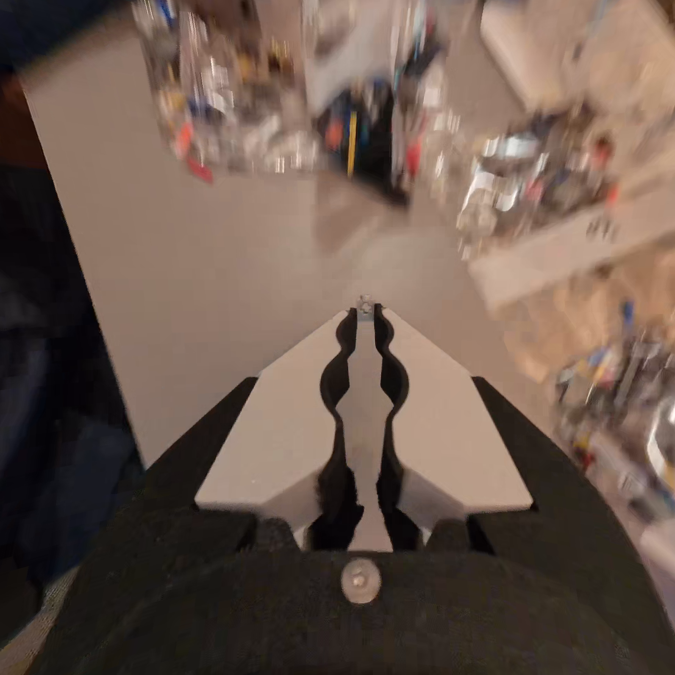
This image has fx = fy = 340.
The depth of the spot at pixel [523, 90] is 12.0 inches.
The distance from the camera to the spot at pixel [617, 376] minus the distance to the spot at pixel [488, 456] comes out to 6.7 inches.
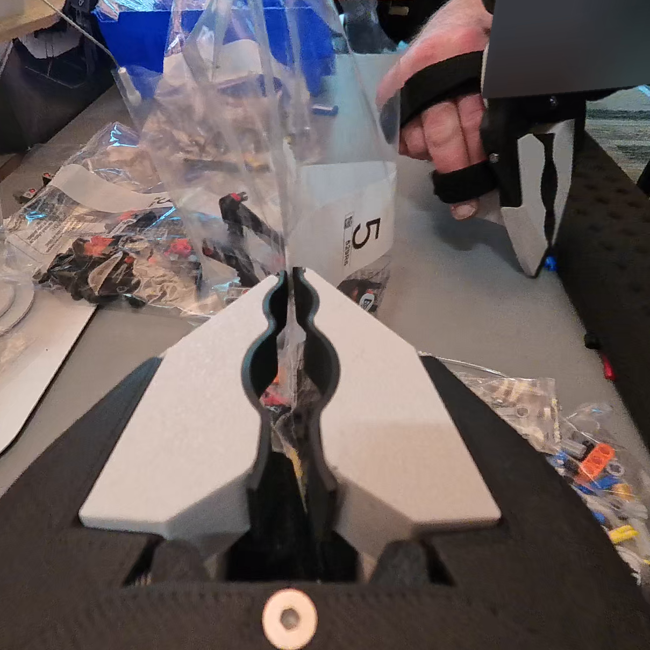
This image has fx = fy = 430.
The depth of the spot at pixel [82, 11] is 20.8 inches.
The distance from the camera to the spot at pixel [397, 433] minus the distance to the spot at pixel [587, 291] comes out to -8.7 inches.
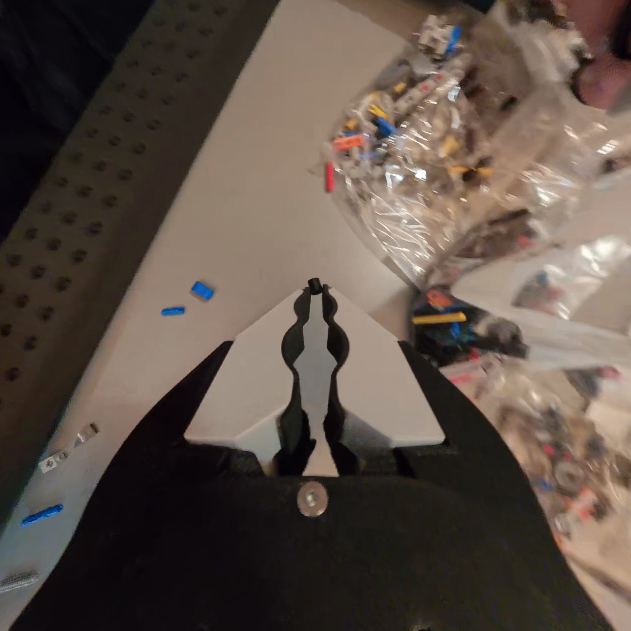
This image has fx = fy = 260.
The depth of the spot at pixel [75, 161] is 7.6 inches.
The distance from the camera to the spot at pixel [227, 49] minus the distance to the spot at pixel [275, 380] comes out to 4.8 inches.
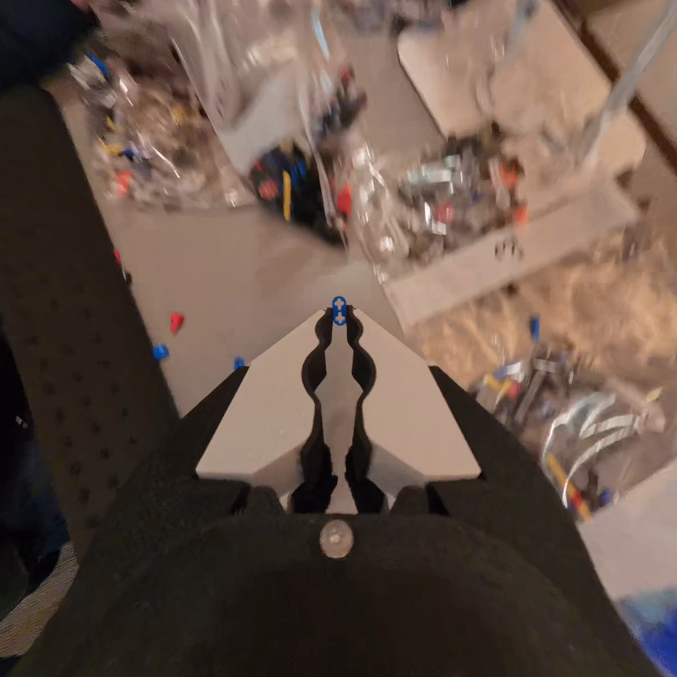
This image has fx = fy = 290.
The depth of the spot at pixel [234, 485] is 2.4 inches.
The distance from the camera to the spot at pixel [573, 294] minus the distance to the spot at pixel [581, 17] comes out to -1.8 inches.
